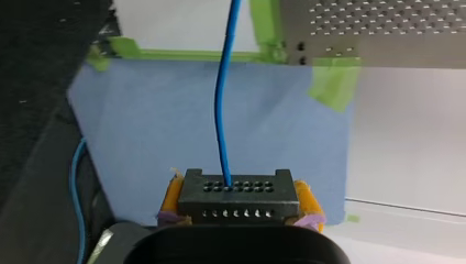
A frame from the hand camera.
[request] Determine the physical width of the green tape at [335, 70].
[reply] I'd estimate 0.07m.
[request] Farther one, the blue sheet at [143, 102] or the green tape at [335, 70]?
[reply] Probably the blue sheet.
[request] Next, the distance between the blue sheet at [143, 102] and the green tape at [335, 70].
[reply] About 0.44m.
